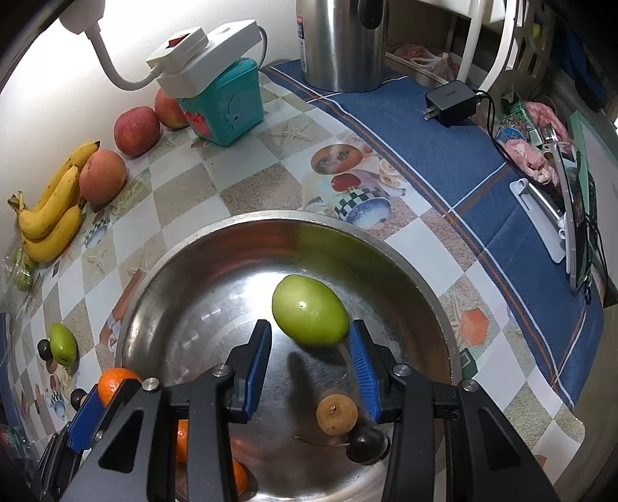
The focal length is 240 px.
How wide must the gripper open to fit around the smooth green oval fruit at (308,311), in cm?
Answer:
Just about 4.9 cm.
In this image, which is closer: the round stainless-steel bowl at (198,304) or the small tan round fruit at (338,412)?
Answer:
The nearer one is the small tan round fruit.
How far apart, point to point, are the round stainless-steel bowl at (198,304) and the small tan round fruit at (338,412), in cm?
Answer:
Estimated: 12.6 cm.
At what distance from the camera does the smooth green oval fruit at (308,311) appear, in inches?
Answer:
The camera is 5.0 in from the smooth green oval fruit at (308,311).
